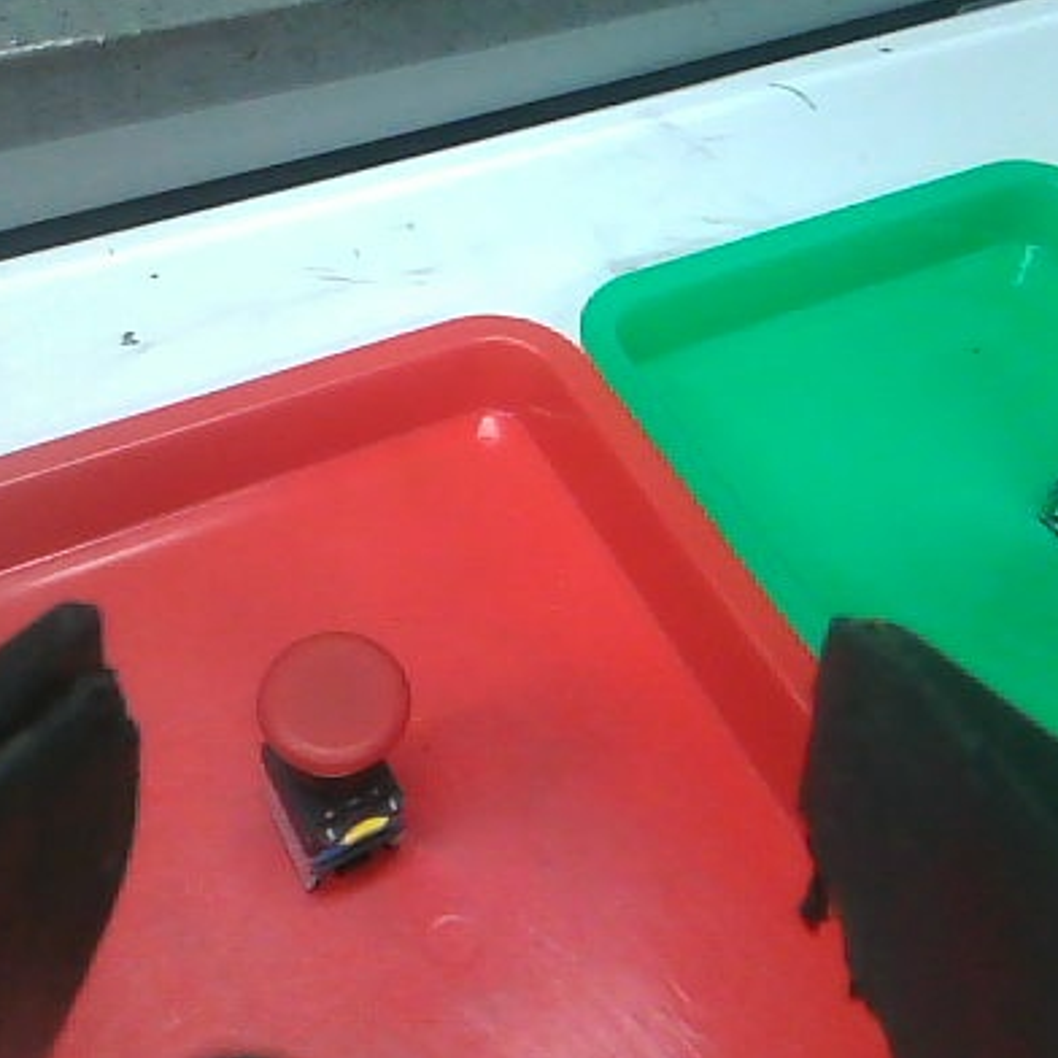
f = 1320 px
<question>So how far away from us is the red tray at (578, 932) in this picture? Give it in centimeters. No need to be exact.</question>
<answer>37 cm or so.</answer>
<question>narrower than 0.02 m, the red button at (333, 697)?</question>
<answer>No.</answer>
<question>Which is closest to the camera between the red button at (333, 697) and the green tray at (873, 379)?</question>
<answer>That would be the red button.</answer>
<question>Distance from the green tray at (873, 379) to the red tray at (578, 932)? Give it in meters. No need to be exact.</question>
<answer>approx 0.26 m</answer>
